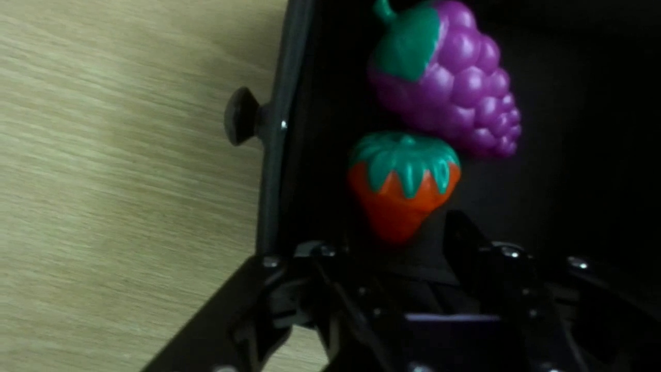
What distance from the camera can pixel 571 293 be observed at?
4.50 inches

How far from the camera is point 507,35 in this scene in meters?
0.184

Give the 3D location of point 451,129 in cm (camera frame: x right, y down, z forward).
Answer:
(5.1, -2.4, 16.0)

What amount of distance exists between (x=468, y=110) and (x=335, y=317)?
0.100m

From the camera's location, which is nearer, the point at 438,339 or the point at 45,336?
the point at 438,339

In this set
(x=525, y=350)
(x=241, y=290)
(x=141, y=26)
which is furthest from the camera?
(x=141, y=26)

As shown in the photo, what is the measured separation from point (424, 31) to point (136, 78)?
5.38 inches

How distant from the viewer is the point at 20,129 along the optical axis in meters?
0.187

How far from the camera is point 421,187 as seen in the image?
149mm

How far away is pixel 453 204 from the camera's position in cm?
19.3

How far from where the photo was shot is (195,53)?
184mm

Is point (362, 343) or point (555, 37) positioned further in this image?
point (555, 37)

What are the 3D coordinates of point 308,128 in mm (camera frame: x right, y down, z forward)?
(-11, -29, 186)

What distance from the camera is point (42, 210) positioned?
192 millimetres

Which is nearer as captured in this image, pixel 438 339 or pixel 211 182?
pixel 438 339

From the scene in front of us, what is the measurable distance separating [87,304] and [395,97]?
0.187m

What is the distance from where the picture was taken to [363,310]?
90 mm

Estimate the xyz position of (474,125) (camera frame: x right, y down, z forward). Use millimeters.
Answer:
(60, -26, 158)

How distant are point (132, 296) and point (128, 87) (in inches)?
4.21

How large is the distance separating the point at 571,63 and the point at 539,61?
0.015 m

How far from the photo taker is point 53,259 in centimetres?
19.5

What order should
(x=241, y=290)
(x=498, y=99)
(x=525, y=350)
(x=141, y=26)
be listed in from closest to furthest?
(x=525, y=350) < (x=241, y=290) < (x=498, y=99) < (x=141, y=26)

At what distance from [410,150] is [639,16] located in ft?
0.433
